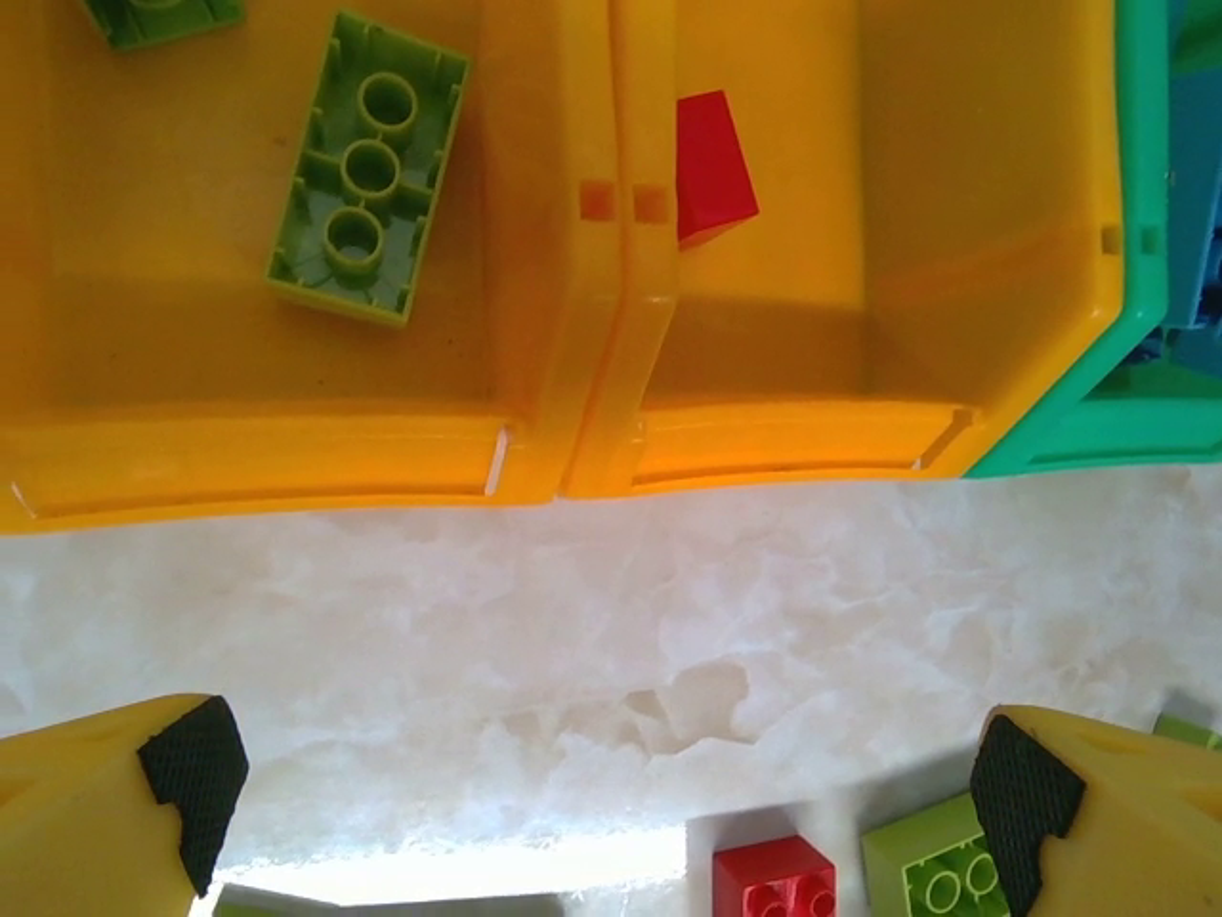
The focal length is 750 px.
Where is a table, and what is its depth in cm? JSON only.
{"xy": [573, 650], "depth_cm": 21.4}
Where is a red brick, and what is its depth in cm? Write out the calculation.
Position in the image: (774, 879)
Endpoints: (713, 875), (835, 875)
Size in the image = 835 - 713 = 122 px
Actual size ~ 3.6 cm
Distance = focal length * actual size / size in the image = 750 * 3.6 / 122 = 22.1 cm
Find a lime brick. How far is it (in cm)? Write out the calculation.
Position in the image: (367, 169)
Endpoints: (301, 152), (439, 188)
Size in the image = sqrt((439 - 301)**2 + (188 - 152)**2) = 143 px
Actual size ~ 3.1 cm
Distance = focal length * actual size / size in the image = 750 * 3.1 / 143 = 16.3 cm
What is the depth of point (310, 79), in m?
0.184
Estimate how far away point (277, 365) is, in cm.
18.3
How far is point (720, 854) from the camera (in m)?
0.229
